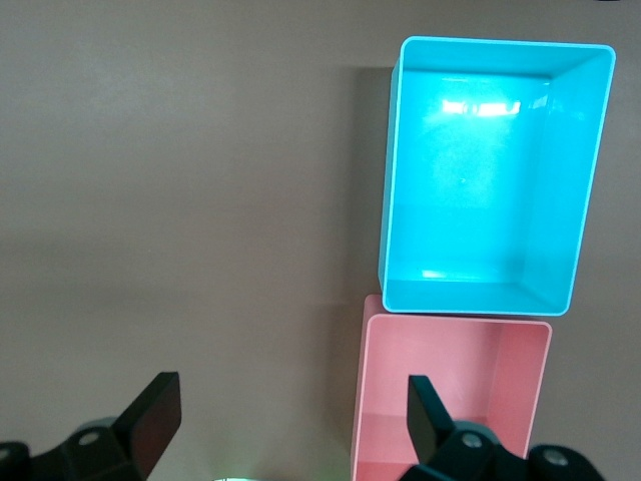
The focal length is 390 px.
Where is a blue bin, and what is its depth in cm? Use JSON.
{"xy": [392, 200], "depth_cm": 45.2}
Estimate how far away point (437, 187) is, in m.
0.551
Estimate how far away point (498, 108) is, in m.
0.529
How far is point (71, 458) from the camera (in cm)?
9.8
